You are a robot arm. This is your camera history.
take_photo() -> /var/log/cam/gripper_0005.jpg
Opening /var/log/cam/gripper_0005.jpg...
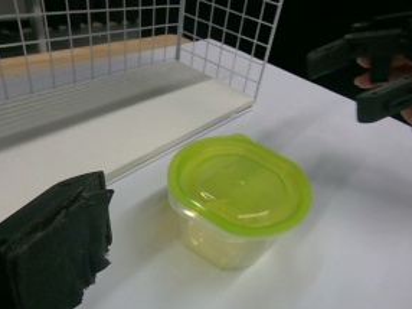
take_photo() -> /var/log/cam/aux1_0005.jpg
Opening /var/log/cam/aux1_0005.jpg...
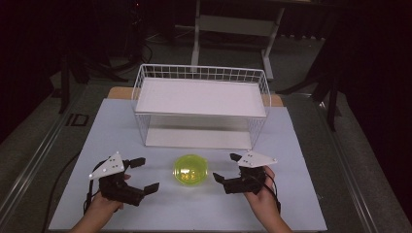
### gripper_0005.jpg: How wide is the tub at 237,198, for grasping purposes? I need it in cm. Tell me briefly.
About 10.2 cm.

